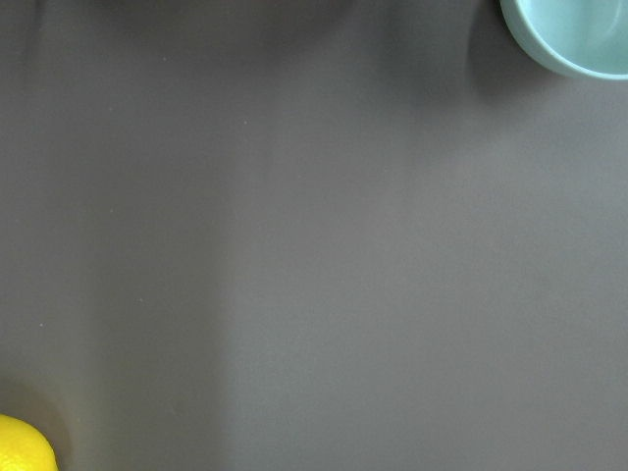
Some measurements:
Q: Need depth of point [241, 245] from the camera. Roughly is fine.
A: ~32 cm
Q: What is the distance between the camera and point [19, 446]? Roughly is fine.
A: ~29 cm
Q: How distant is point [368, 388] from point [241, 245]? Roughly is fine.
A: ~14 cm
